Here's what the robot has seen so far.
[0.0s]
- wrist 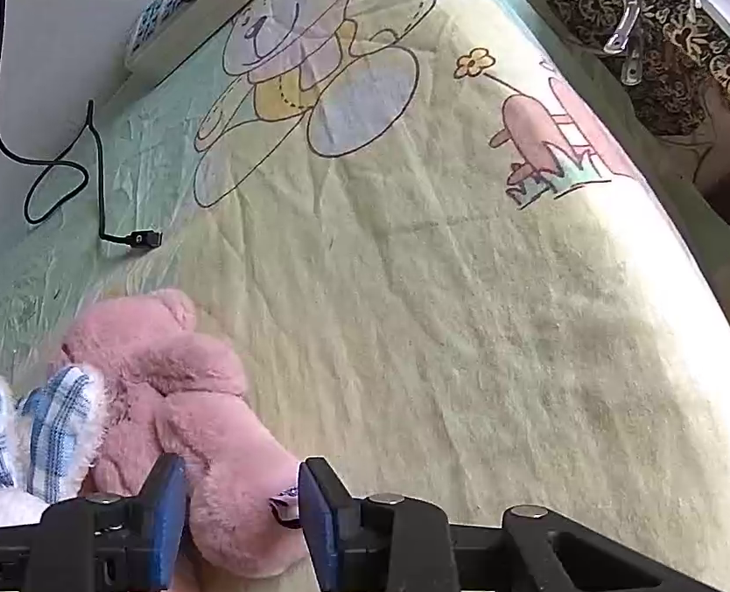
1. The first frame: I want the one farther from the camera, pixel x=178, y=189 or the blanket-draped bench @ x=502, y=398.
Pixel x=178, y=189
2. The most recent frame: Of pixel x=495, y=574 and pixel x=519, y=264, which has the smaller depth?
Pixel x=495, y=574
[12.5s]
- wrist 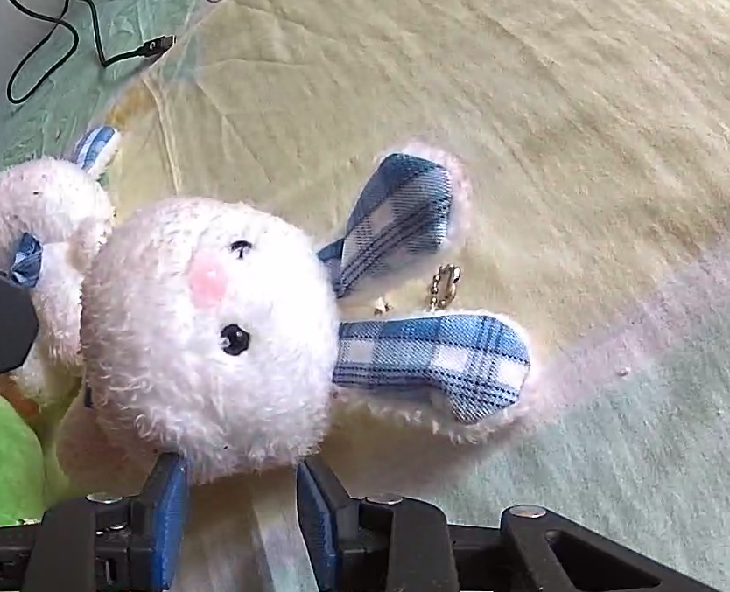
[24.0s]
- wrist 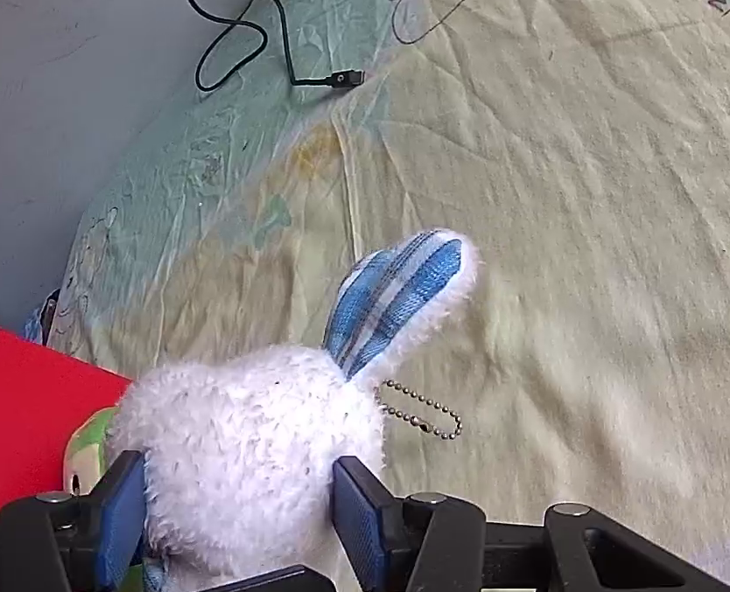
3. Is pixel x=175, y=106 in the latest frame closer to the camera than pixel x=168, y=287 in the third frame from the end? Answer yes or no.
No
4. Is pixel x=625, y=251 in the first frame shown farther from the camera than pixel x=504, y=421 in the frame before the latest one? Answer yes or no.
Yes
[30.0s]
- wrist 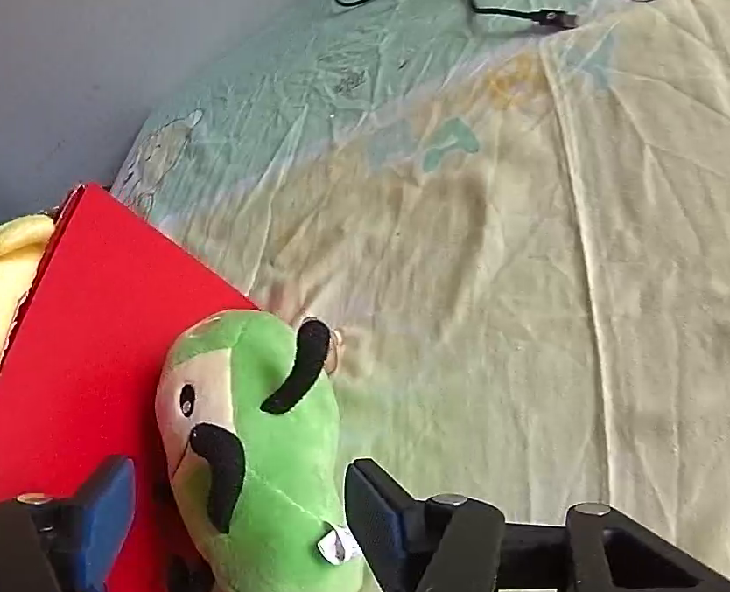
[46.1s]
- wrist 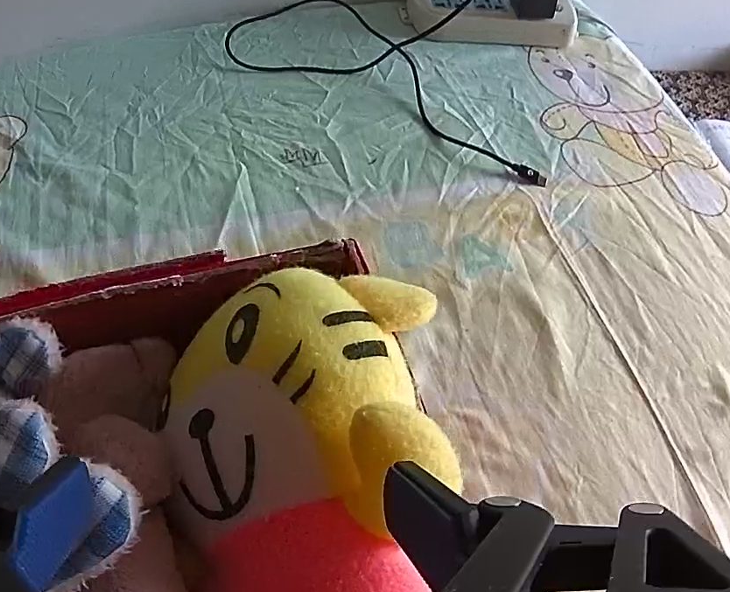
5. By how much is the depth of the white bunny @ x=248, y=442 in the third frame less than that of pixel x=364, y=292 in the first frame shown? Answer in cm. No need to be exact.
10 cm
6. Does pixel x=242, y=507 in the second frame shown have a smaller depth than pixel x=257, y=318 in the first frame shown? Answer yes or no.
Yes
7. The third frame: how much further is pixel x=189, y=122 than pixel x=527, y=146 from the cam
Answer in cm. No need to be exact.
37 cm
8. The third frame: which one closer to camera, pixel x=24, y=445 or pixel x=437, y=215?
Pixel x=437, y=215
